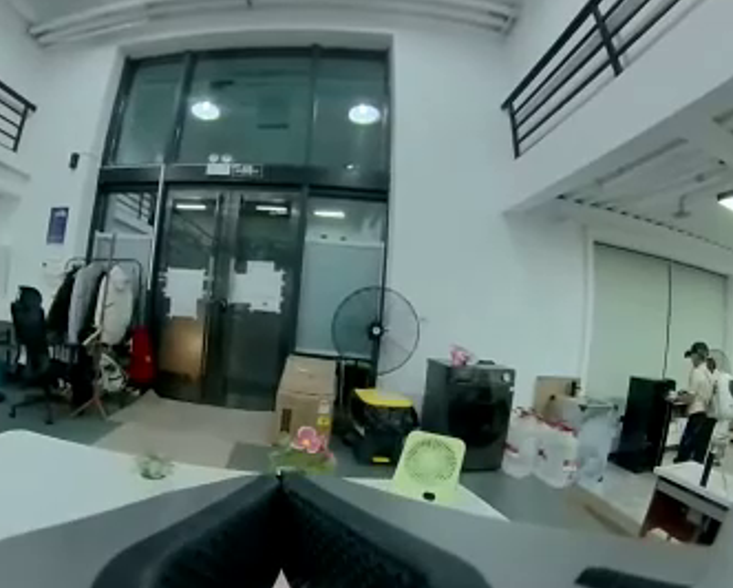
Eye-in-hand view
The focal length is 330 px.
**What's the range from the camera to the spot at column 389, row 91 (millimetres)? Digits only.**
4190

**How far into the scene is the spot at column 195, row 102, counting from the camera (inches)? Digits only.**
153.4

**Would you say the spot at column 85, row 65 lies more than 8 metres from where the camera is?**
No

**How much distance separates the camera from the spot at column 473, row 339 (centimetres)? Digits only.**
380.8

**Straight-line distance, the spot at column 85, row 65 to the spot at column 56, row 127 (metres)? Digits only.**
1.097

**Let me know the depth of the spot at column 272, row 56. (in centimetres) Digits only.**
409.3

